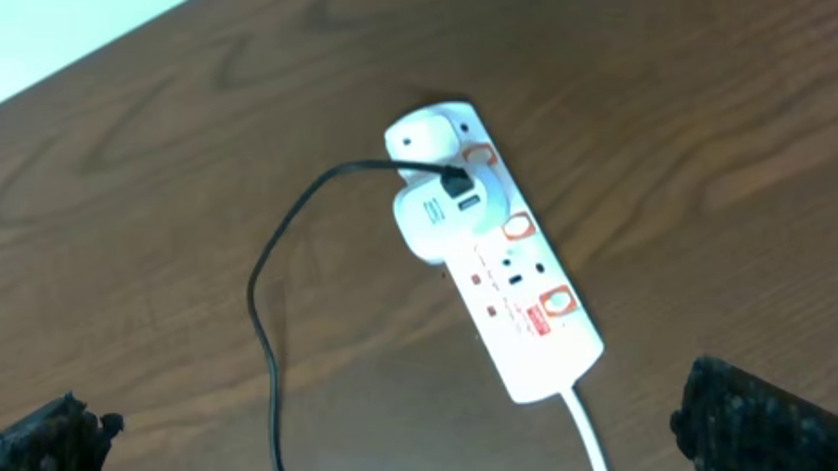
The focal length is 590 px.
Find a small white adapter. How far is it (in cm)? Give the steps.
Location: (433, 220)
Edge pixels: (485, 347), (579, 296)
Apparent size = √((579 − 485)² + (347 − 296)²) = 107 px
Real size ≈ 6.8 cm
Depth = focal length × real size ÷ apparent size = 590 × 6.8 ÷ 107 = 37.5 cm
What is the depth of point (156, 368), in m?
0.451
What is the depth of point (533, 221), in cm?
39.0
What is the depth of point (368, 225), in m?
0.437
